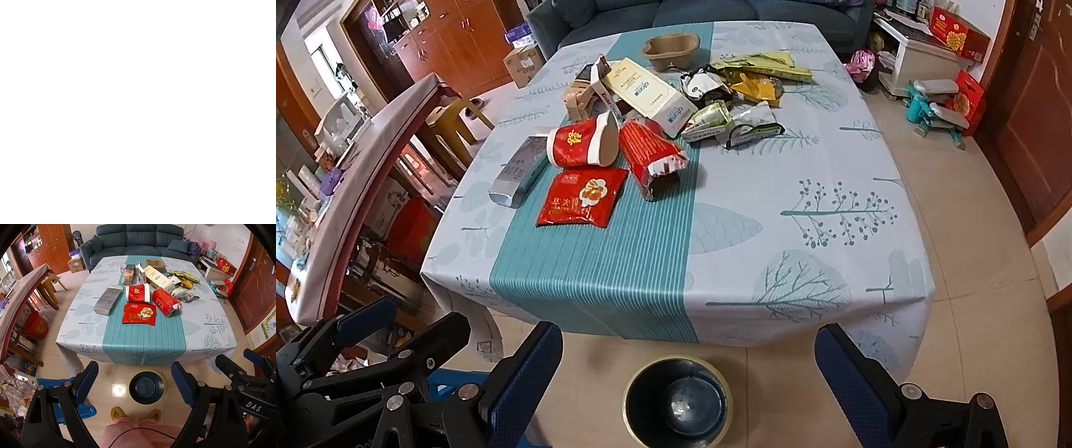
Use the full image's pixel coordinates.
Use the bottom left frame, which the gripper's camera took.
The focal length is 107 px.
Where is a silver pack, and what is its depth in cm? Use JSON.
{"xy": [108, 300], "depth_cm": 33.5}
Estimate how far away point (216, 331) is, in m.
0.297
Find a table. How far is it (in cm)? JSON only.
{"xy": [198, 334], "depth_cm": 29.3}
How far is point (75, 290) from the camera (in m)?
1.467
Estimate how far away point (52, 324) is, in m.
1.140
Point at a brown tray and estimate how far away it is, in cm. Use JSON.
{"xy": [155, 263], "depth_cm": 47.8}
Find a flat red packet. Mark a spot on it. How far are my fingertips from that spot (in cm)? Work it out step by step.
Where the fingertips would meet: pixel (135, 360), depth ≈ 13.1 cm
Flat red packet: pixel (139, 313), depth ≈ 32.3 cm
Forward = object depth − fingertip depth = 32.3 − 13.1 = 19.2 cm
Right of the fingertips ≈ 1.2 cm
Down from the fingertips ≈ -9.2 cm
Total distance = √(forward² + right² + down²) = √(19.2² + 1.2² + (-9.2)²) = 21.3 cm
